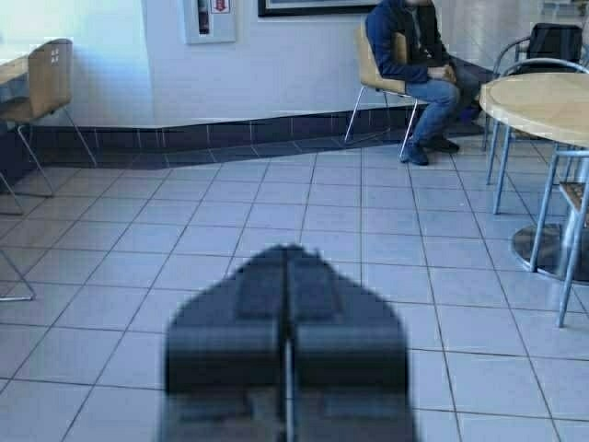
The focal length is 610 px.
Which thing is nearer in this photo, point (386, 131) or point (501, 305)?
point (501, 305)

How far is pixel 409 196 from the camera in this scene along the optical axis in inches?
115.59

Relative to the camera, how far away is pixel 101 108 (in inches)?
130.14

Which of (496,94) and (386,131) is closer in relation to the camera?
(496,94)

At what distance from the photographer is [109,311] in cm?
214.8

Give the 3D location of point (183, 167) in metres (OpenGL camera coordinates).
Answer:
(-0.585, 0.377, -3.266)

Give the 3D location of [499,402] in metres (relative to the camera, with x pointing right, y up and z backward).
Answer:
(0.587, -0.472, -1.739)

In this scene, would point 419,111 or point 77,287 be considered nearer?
point 77,287

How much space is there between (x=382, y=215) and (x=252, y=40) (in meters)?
1.238

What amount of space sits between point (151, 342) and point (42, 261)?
740 mm

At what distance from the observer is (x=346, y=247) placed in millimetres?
2516

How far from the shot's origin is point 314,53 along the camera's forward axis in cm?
335.9

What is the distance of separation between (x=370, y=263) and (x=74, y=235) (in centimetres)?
127.4

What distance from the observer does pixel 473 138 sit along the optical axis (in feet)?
11.880

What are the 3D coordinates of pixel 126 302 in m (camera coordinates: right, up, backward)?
(-0.598, -0.233, -2.196)

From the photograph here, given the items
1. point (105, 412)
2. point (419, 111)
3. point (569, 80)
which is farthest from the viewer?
point (419, 111)

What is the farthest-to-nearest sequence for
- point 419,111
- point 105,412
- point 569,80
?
point 419,111
point 569,80
point 105,412

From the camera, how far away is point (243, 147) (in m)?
3.483

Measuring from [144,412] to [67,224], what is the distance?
128.2 centimetres

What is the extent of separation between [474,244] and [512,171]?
0.846 metres

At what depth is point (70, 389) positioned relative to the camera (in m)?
1.816

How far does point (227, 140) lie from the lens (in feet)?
11.368

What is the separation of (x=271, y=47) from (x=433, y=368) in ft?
6.851
